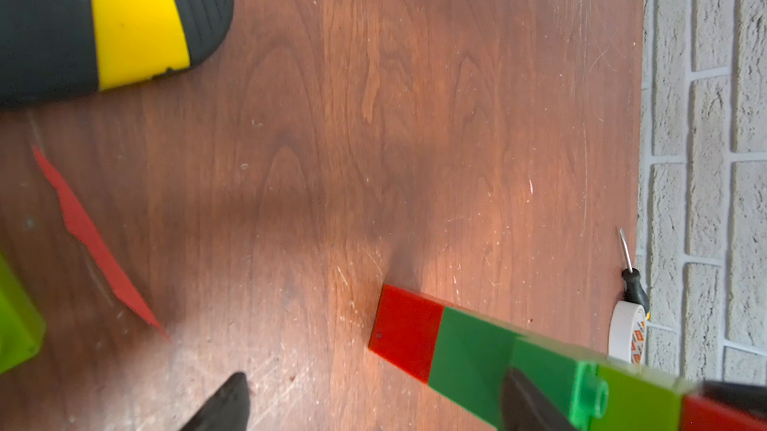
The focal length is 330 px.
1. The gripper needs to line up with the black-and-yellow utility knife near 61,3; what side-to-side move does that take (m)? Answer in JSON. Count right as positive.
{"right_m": -0.076}
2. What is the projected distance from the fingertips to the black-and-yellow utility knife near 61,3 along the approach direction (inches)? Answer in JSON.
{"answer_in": 1.1}
